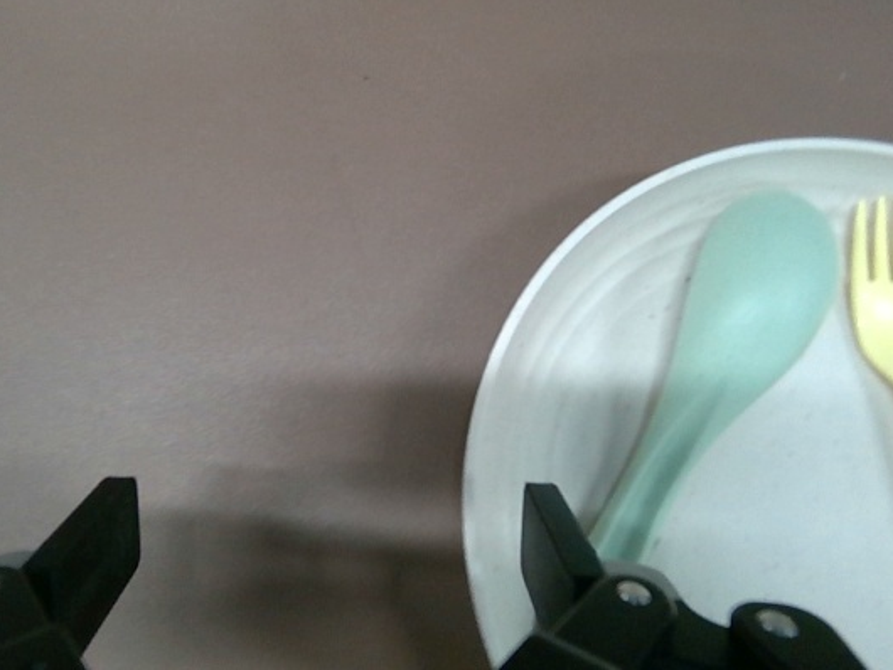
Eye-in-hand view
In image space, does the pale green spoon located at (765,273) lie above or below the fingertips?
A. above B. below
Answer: A. above
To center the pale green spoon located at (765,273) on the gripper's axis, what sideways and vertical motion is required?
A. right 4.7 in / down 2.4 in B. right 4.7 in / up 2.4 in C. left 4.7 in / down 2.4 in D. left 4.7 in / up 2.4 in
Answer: B. right 4.7 in / up 2.4 in
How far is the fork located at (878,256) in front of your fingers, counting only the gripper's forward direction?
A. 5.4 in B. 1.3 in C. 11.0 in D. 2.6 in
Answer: B. 1.3 in
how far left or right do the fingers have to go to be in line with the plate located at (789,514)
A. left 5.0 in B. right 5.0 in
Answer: B. right 5.0 in
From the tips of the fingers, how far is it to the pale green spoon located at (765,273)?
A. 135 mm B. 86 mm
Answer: A. 135 mm
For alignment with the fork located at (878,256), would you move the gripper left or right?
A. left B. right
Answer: B. right
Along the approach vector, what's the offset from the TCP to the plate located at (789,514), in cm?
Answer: 1.9 cm
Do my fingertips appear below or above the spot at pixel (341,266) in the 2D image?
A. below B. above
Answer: A. below
